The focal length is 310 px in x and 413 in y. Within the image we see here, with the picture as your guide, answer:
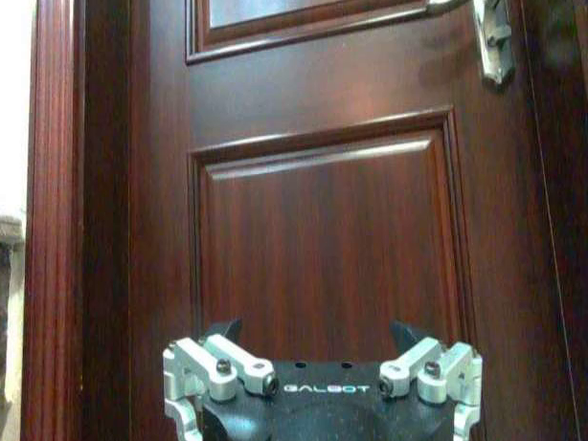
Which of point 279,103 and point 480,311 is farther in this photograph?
point 279,103

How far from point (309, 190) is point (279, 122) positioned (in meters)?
0.106

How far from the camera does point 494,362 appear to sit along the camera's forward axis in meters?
0.454

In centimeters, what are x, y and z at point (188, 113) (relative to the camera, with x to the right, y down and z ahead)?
(-19.4, -14.9, 58.1)

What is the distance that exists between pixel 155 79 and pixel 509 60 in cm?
61.3

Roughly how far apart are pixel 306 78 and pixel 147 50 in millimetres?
316

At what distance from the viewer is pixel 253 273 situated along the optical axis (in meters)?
0.536

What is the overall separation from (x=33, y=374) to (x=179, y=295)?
212 mm

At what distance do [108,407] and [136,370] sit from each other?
0.059 m

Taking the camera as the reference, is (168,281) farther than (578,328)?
Yes

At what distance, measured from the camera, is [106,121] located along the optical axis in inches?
21.26

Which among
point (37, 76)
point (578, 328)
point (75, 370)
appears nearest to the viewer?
point (578, 328)

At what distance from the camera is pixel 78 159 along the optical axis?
481mm

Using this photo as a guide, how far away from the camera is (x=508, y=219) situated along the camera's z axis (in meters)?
0.467

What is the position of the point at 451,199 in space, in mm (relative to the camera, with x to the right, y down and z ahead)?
(251, -25, 487)

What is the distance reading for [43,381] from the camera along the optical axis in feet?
1.485

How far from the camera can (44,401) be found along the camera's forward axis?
45.0 centimetres

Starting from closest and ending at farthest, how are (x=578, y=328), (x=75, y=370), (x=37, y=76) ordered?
1. (x=578, y=328)
2. (x=75, y=370)
3. (x=37, y=76)

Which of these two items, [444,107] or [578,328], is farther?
[444,107]

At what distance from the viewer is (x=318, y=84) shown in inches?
21.36

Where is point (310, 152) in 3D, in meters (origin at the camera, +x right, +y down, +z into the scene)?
(0.030, -0.088, 0.536)

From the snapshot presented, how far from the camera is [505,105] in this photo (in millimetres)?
481

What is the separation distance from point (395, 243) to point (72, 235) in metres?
0.492
